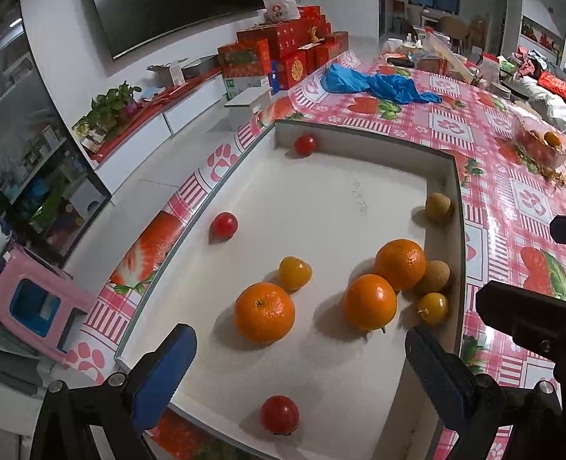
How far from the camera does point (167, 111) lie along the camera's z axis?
1.371 m

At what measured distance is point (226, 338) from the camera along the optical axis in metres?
0.168

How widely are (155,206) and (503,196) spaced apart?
1.305 metres

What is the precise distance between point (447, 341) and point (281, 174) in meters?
0.221

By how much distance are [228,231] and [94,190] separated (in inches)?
52.64

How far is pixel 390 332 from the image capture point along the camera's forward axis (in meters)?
0.154

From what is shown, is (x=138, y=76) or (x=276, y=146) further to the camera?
(x=138, y=76)

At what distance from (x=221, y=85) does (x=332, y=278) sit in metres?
1.984

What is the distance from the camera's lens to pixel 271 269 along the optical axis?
0.200 m

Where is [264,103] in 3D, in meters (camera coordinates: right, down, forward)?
(-0.121, -0.783, 1.431)

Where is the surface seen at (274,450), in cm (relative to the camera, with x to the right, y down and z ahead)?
(-0.8, 13.8, 11.5)

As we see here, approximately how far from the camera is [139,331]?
15.7 cm

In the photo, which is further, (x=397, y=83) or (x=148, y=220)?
(x=148, y=220)

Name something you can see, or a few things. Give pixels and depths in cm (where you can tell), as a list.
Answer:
- crumpled blue plastic bag (373, 83): 40.2 cm
- pink stool (31, 305)
- shallow white tray (455, 227): 17.7 cm

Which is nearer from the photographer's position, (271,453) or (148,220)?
(271,453)

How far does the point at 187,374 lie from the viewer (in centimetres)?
15.4

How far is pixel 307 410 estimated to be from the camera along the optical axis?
13.1 centimetres

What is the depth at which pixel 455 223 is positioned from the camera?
7.01 inches
